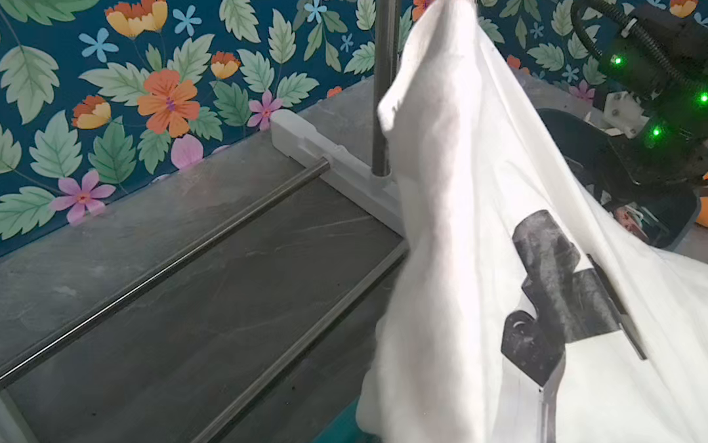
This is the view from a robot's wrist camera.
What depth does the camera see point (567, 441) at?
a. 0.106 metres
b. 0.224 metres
b
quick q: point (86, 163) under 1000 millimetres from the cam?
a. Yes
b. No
a
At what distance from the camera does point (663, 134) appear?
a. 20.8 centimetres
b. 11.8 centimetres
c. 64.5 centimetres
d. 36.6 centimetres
d
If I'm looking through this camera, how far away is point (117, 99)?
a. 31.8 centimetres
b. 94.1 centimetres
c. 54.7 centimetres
c
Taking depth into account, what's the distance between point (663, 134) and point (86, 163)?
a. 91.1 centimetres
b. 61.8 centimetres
b
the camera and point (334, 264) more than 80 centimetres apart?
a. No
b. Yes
a
